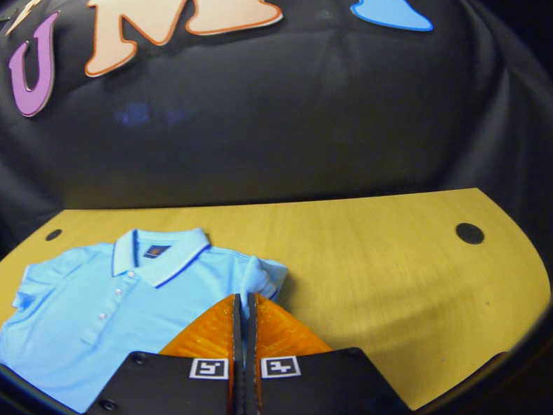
the table at pixel column 373, row 268 range from camera (cm): 25.2
further back: pixel column 402, row 223 or pixel column 118, row 188: pixel column 118, row 188
Distance (the table at pixel column 373, row 268, pixel column 381, row 99) (cm): 29.0
pixel column 381, row 99 depth (from camera) (cm): 30.0
pixel column 407, row 290 observed depth (cm): 21.2
